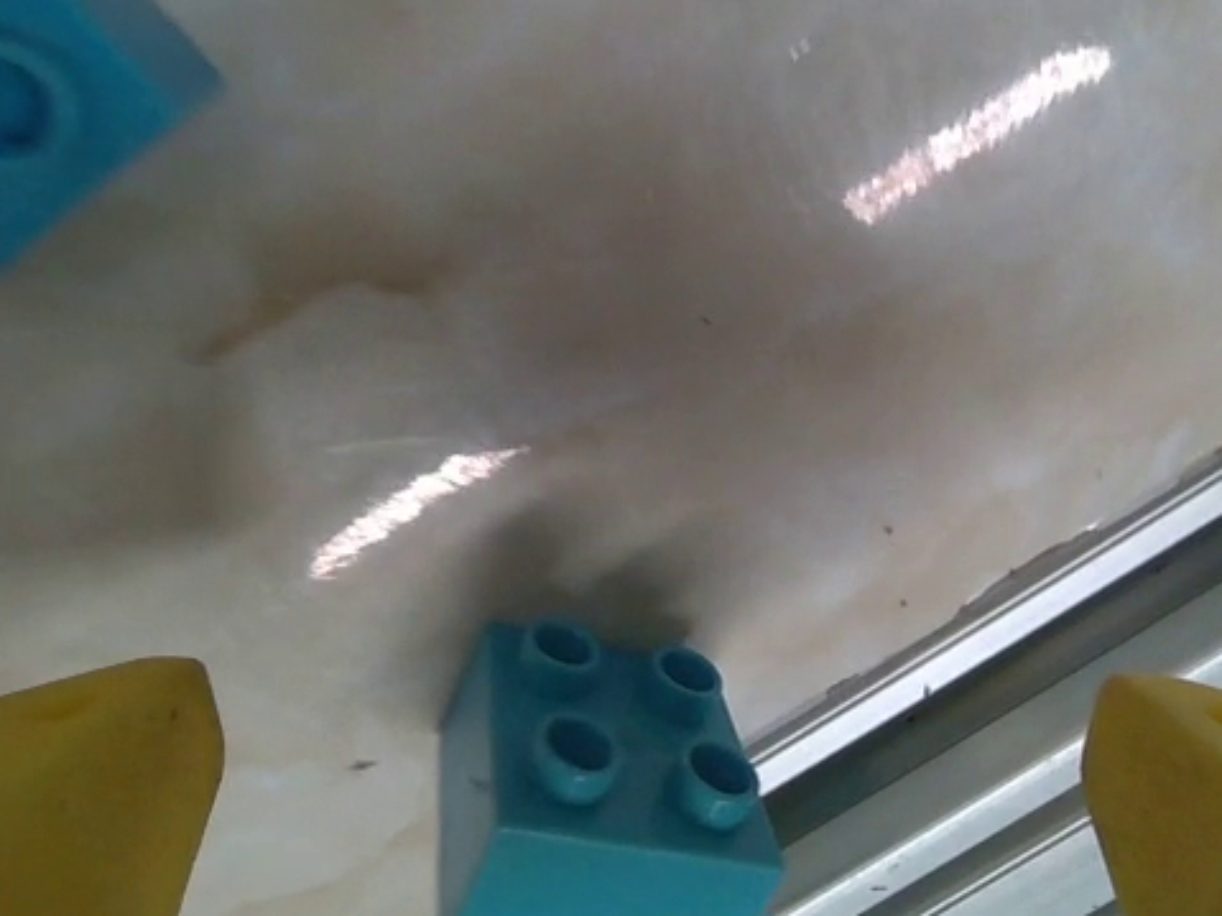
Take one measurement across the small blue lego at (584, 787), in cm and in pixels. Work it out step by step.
Real size ≈ 3.6 cm
Opposite edges: (440, 787), (758, 787)
Size in pixels = 758 − 440 = 318 px
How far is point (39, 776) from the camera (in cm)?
6.9
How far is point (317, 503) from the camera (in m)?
0.113
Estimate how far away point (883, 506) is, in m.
0.127
